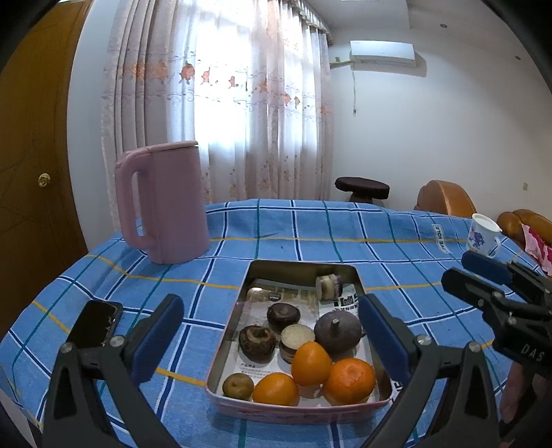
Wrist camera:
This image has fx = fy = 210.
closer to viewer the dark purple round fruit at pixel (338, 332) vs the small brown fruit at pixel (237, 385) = small brown fruit
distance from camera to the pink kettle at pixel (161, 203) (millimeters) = 317
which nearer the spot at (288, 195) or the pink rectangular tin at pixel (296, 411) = pink rectangular tin at pixel (296, 411)
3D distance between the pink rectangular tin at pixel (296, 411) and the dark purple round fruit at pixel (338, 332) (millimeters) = 89
